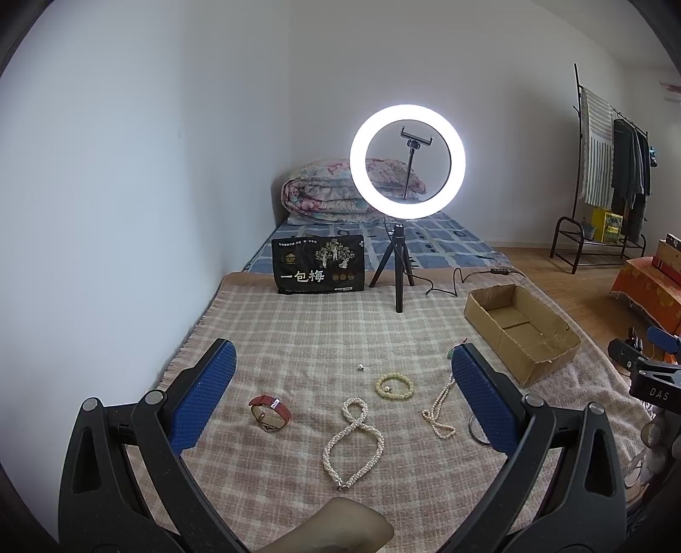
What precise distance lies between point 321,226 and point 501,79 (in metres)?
1.763

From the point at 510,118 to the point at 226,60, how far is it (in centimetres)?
190.3

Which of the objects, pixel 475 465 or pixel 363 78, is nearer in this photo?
pixel 475 465

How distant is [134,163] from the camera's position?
32.3 cm

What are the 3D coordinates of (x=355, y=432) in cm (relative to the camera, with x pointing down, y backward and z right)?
(23.2, -31.9, 2.0)

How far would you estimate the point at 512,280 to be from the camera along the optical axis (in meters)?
0.692

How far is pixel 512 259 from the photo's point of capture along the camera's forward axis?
1647 mm

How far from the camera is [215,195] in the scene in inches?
25.89

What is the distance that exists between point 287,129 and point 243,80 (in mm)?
784

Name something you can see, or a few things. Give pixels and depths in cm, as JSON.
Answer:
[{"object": "tiny earring", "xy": [361, 368], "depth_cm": 43.4}, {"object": "red-strap watch", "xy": [270, 410], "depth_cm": 30.9}, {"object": "plaid blanket", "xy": [297, 323], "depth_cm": 56.0}, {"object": "figure eight", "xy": [353, 438], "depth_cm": 30.9}, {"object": "black snack bag", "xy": [318, 264], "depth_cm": 65.7}, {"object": "tripod", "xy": [399, 266], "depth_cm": 60.7}]

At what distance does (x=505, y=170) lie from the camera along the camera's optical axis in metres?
1.612

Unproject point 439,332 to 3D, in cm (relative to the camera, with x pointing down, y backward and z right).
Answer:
(13.4, -51.5, 20.7)

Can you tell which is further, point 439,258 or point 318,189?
point 318,189

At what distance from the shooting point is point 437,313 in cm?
57.9

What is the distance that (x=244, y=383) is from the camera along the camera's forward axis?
39.2cm

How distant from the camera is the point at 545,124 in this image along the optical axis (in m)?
1.394

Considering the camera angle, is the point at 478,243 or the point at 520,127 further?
the point at 520,127

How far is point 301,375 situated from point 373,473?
211 millimetres
